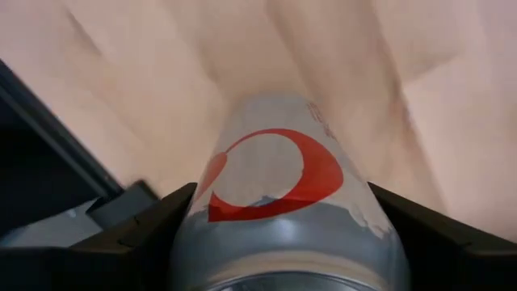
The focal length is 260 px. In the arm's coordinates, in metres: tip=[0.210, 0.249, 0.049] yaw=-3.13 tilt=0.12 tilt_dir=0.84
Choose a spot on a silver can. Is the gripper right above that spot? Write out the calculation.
Silver can: at (283, 218)
Spot straight below the gripper: (281, 136)
Offset right in the picture ≈ -0.001 m
Offset up in the picture ≈ 0.026 m, after correcting for the viewing angle (in raw pixels, the point is below the landing spot)
Picture right, in the arm's axes = (cos(yaw), sin(yaw)) = (cos(-3.13), sin(-3.13)) = (-1.000, -0.012)
Picture up, in the arm's axes = (-sin(yaw), cos(yaw)) = (0.012, -1.000)
Move = offset right × picture right + offset up × picture up = -0.001 × (-1.000, -0.012) + 0.026 × (0.012, -1.000) = (0.001, -0.026) m
Target = tip + move = (0.210, 0.249) + (0.001, -0.026) = (0.211, 0.223) m
Distance to move = √(0.001² + (-0.026)²) = 0.026 m
Lined up (within 0.02 m)? 0.026 ≥ 0.02, so no
